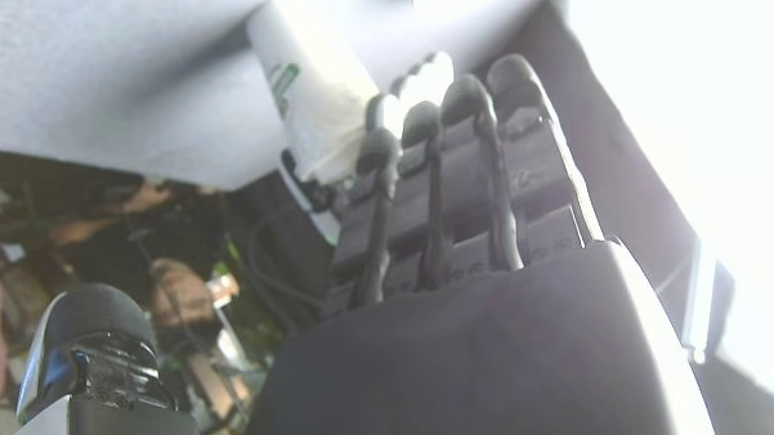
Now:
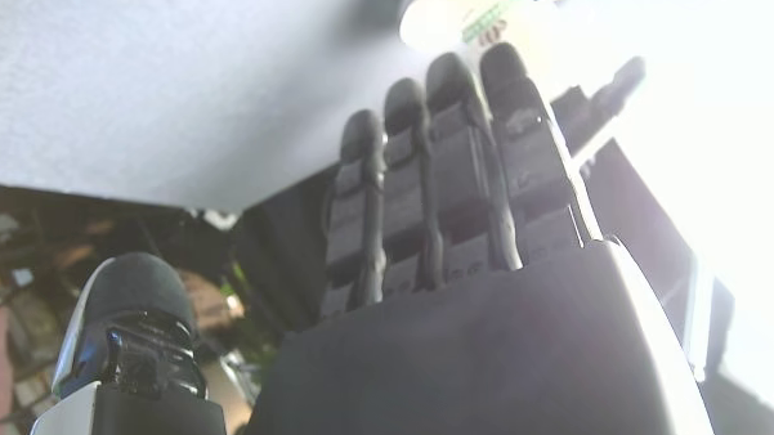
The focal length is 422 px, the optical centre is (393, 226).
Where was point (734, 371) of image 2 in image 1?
[733, 353]
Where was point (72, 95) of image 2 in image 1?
[71, 53]
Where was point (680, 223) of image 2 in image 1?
[686, 205]
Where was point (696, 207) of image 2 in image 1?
[702, 190]
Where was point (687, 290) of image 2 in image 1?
[689, 272]
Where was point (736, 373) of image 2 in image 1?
[734, 356]
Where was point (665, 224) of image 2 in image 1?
[670, 206]
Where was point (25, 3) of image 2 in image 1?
out of view
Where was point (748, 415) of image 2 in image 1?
[745, 396]
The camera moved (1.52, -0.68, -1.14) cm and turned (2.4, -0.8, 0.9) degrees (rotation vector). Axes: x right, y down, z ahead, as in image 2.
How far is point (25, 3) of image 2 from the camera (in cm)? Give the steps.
Same point in image 1: out of view, so can't triangulate
Estimated depth ≈ 20.5 cm
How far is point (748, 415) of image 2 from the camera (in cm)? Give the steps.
Same point in image 1: (745, 396)
Lens distortion: small
With the camera's turn undone = (745, 396) rotated by (-2.4, 0.8, -0.9) degrees = (764, 413)
Shift in x = 764 - 748 = 16 px
Pixels from centre = 764 - 393 = 371 px
Depth = (focal length × move right - pixels from centre × move ahead) / shift = (422 × 1.52 - 371 × (-1.14)) / 16 = (641.44 - (-422.94)) / 16 = 1064.38 / 16 = 66.5 cm
